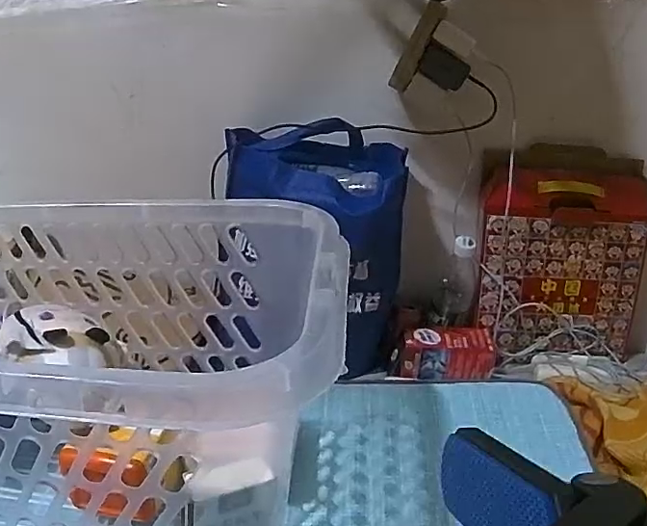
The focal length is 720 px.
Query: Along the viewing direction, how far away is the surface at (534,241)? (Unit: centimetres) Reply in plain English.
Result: The distance between the lens and the surface at (534,241) is 100.0 cm.
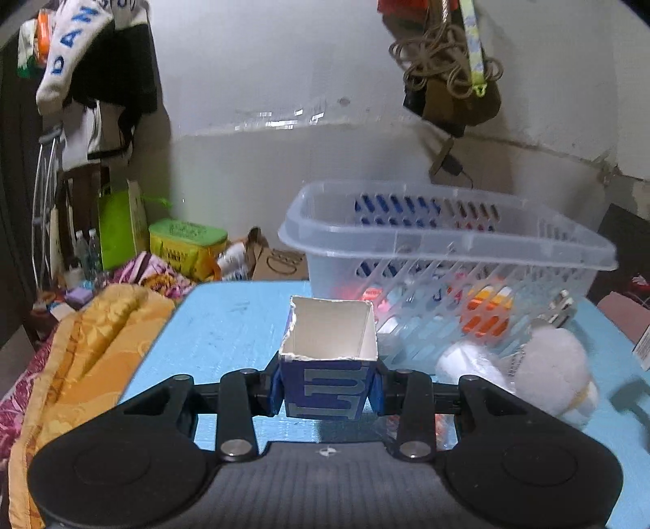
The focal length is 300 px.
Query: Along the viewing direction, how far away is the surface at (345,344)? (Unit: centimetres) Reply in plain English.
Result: The distance between the lens and the surface at (345,344) is 11.6 cm.
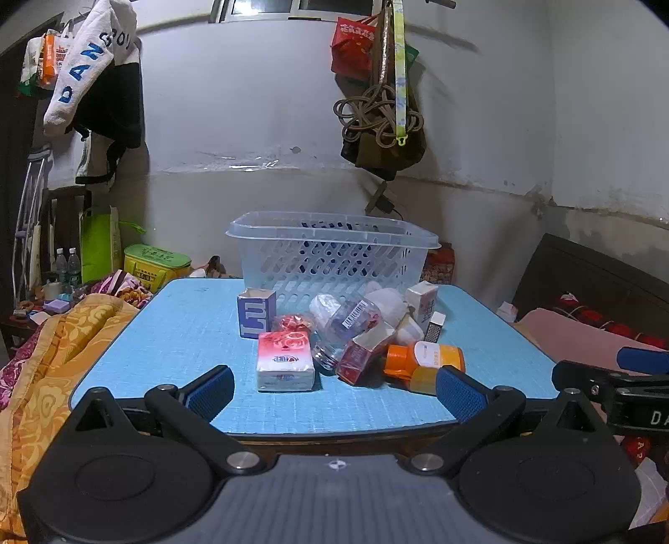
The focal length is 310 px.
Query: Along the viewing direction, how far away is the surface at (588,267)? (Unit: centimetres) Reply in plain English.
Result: The distance between the lens and the surface at (588,267) is 89.1 cm.
